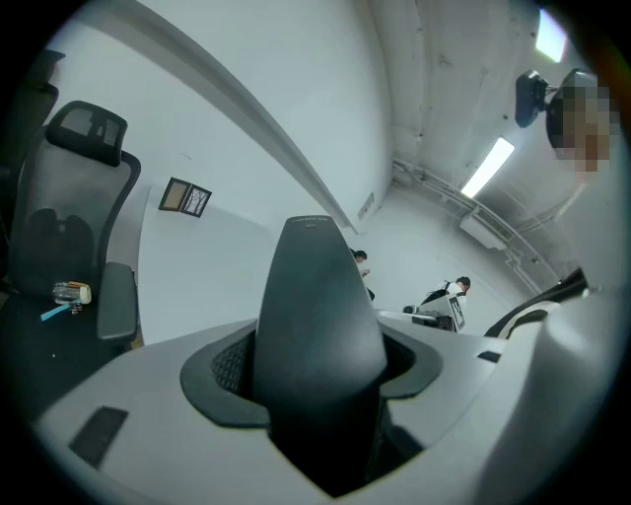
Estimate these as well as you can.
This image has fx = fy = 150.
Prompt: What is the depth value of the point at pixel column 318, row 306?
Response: Somewhere near 9 cm.

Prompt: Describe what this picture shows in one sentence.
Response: A wide-angle view past a dark gripper part shows a white-walled room with a black office chair holding small items, two framed pictures on the wall, ceiling lights and people in the background.

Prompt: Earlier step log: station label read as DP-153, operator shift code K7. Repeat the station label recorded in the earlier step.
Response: DP-153

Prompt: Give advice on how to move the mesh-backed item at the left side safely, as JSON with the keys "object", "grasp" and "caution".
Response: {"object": "office chair", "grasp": "hold the armrest or the frame of the backrest", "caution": "clear the loose items off the seat first and move it slowly"}

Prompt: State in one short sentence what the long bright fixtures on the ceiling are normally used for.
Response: They are used to light the room.

